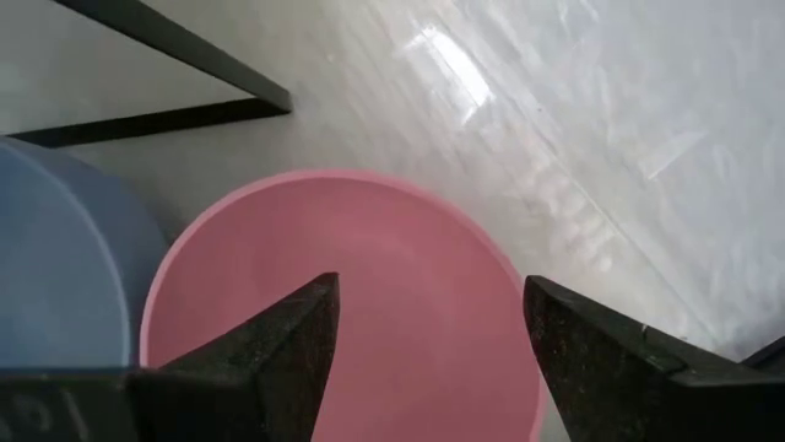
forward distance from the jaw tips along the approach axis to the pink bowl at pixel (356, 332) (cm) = 8.4
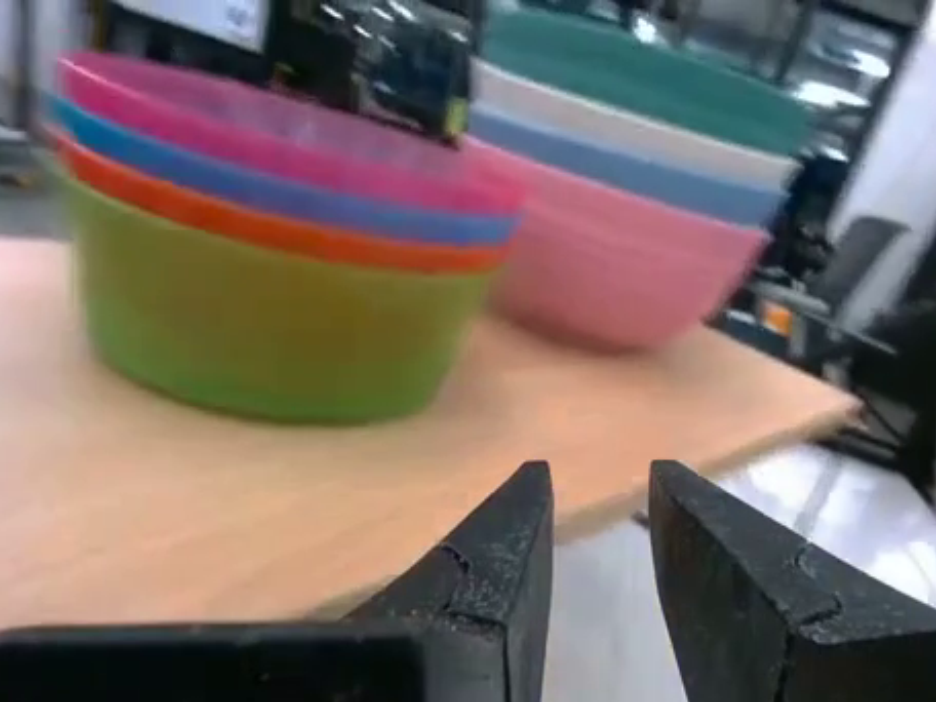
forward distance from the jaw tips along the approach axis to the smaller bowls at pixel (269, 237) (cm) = 4.5
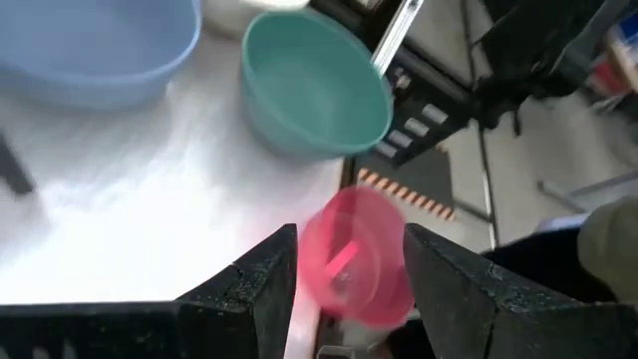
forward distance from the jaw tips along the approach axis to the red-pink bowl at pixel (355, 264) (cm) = 17.4
